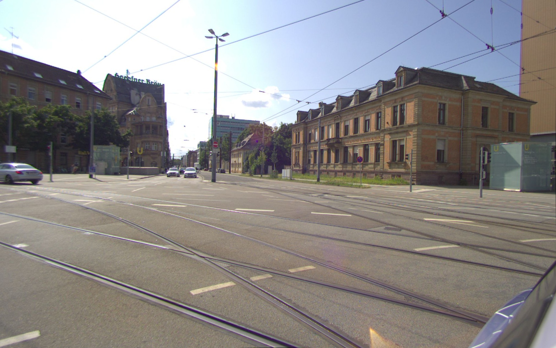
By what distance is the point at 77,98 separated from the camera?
2251 inches

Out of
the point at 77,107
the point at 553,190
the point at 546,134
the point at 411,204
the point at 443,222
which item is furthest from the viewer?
the point at 77,107

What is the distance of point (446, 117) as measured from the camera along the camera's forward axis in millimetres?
33537

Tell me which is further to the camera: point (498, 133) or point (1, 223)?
point (498, 133)

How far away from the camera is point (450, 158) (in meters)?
33.5

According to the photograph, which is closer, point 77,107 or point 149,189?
point 149,189

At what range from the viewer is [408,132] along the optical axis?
33224mm

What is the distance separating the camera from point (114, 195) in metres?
14.1

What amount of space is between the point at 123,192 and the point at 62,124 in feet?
148

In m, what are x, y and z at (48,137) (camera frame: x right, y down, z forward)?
(-36.35, -5.16, 46.26)

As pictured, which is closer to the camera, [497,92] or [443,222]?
[443,222]

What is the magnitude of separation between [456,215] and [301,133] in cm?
5146

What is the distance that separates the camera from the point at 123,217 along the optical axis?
8.19m

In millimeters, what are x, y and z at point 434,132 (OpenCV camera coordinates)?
(18168, -4109, 32572)

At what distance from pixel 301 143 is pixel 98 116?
38085 mm

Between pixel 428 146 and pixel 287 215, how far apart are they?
29009 mm

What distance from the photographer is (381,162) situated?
37.3 meters

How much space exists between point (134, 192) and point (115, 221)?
8.81 meters

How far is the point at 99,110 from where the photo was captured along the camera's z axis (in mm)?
61314

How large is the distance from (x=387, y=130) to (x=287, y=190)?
2199cm

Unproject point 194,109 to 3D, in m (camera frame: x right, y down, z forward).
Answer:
(-7.60, -5.66, 27.49)

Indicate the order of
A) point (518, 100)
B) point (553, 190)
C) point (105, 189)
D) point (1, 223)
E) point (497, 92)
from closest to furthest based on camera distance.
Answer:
point (1, 223)
point (105, 189)
point (553, 190)
point (497, 92)
point (518, 100)

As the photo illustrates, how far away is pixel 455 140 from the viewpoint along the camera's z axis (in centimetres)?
3372
